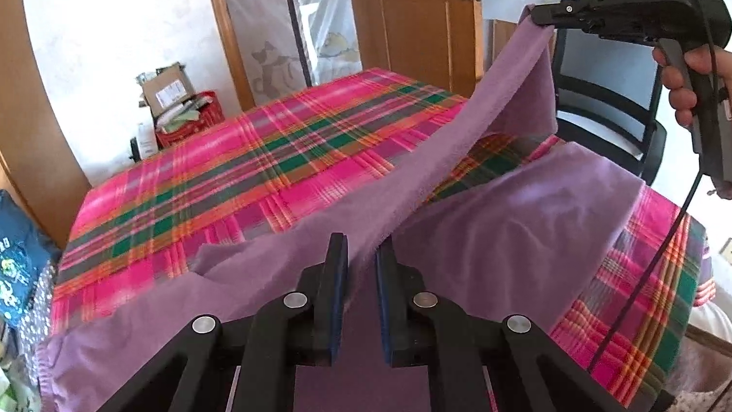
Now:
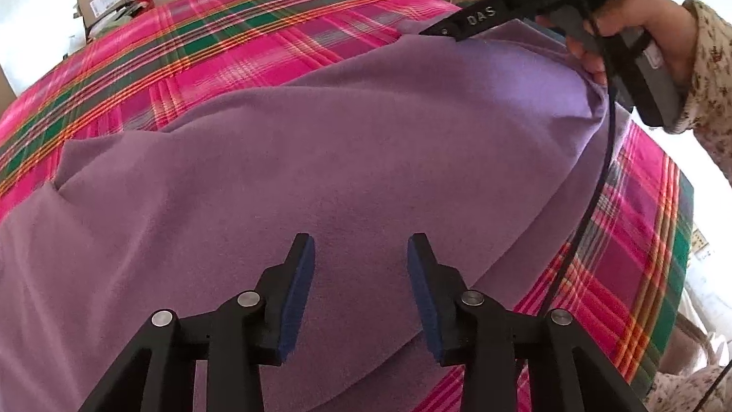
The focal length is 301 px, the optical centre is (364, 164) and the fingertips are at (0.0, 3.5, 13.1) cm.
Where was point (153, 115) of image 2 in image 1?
[269, 226]
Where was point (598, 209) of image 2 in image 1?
[606, 271]
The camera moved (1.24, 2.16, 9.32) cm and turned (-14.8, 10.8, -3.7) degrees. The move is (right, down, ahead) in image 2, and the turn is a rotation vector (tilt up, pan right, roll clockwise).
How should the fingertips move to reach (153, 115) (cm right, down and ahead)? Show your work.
Same point in image 1: (269, 226)
Lens distortion: too large to triangulate
Depth ≈ 20.5 cm
Right of the camera ≈ -17.8 cm
Down from the camera ≈ -4.1 cm
Offset = (right, down, depth) − fingertips = (-17.8, -4.1, 20.5) − (0.0, 3.5, 13.1) = (-17.8, -7.6, 7.4) cm
Would the fingertips close on that exact spot? no
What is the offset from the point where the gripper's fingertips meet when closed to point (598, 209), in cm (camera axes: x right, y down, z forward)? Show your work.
Same point in image 1: (606, 271)
Lens distortion: too large to triangulate
Depth ≈ 16.0 cm
Right of the camera ≈ 16.2 cm
Down from the camera ≈ 3.1 cm
Offset = (right, down, depth) − fingertips = (16.2, 3.1, 16.0) − (0.0, 3.5, 13.1) = (16.2, -0.4, 2.9) cm
Would the fingertips close on that exact spot? no
